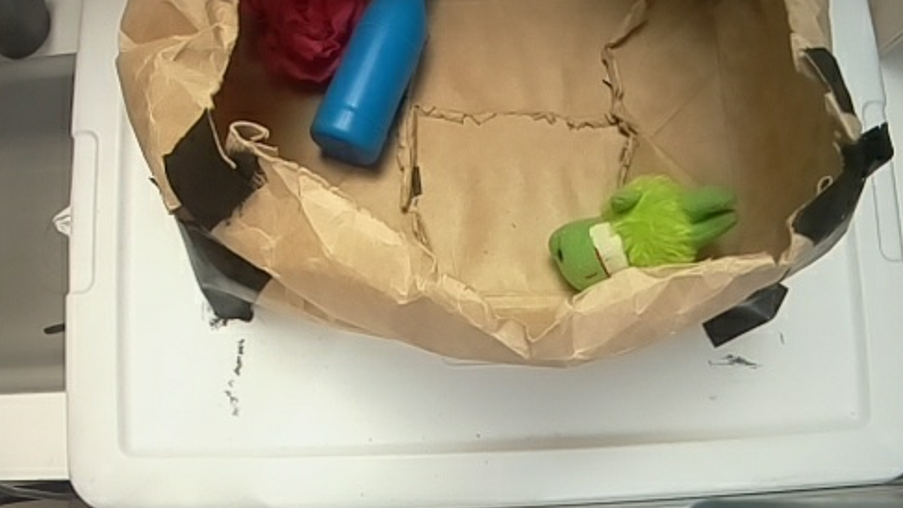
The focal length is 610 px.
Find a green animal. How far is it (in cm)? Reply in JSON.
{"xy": [655, 223], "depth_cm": 25.8}
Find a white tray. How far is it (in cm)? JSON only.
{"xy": [271, 416], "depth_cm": 29.0}
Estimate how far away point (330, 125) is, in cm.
27.0
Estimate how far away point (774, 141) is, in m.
0.276
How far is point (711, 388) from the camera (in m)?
0.288
